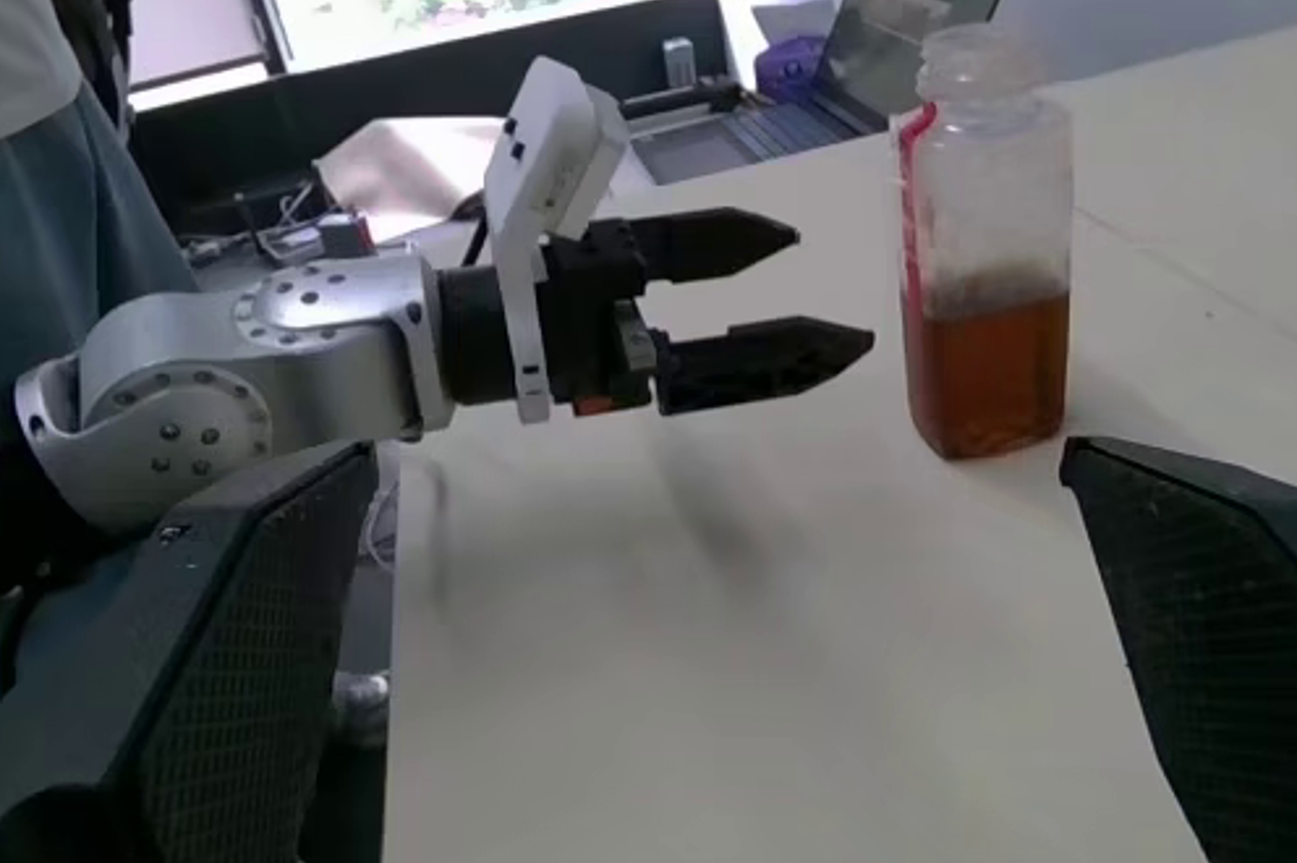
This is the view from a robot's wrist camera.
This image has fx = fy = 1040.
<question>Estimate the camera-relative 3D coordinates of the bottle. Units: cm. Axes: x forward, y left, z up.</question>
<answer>(34.2, -12.2, 7.7)</answer>
